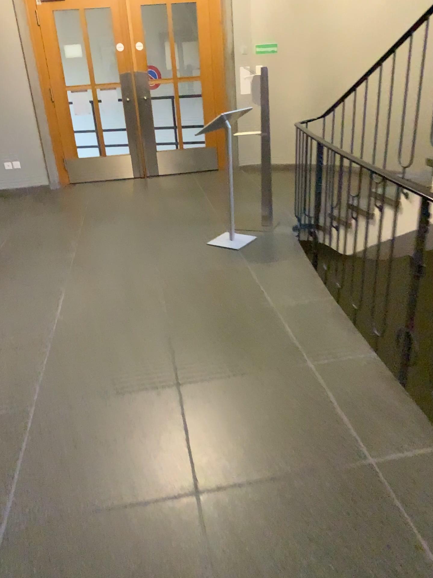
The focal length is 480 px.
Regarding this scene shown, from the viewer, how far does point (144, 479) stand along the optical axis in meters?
1.87

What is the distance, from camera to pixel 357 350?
2581 millimetres

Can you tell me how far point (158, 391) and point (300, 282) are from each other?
4.70ft

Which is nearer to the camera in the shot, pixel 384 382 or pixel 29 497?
pixel 29 497

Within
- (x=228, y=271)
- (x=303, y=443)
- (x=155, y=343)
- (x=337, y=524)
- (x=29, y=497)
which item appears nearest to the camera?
(x=337, y=524)

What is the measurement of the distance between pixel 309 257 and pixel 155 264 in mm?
1200

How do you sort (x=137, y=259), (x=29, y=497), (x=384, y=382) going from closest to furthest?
(x=29, y=497) → (x=384, y=382) → (x=137, y=259)

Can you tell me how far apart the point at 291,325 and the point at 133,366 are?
0.95m

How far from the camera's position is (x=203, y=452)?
1988 mm

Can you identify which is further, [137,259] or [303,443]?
[137,259]

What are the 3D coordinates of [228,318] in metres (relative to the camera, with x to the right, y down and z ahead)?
(0.07, 0.18, 2.98)

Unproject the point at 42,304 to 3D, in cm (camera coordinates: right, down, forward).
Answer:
(-118, 11, 330)

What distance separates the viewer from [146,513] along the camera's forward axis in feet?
5.67

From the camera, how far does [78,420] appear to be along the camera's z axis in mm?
2204

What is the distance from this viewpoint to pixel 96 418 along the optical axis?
2210 mm

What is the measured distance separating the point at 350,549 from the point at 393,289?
1.25 meters

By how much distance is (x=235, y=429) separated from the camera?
6.88 feet

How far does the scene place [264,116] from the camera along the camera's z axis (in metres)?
4.05

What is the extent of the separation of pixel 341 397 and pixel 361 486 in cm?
51

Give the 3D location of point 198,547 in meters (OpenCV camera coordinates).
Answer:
(-0.06, 0.84, 1.59)

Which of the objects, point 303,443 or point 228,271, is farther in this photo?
point 228,271

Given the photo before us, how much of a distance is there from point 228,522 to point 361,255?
5.33 ft

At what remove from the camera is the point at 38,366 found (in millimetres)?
2636
